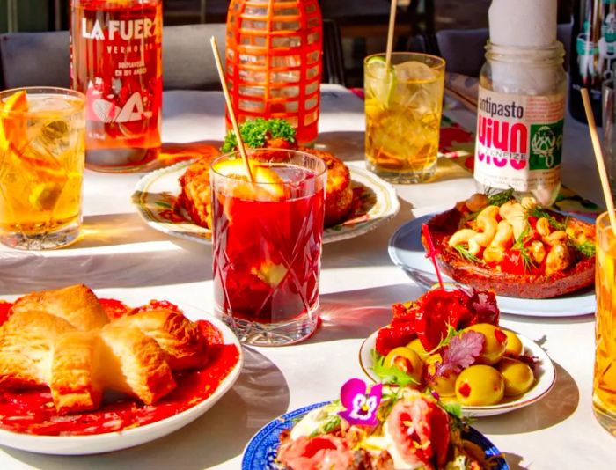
- What's the physical length of the scalloped edge plate at column 182, row 226, in millimeters? Digits only.
= 203
- From this photo, how wide is the drinking glass at column 268, row 243, in millimeters? Digits only.
= 68
- Does the width of the antipasto jar at column 520, row 121 exceed 30 millimeters? Yes or no?
= yes
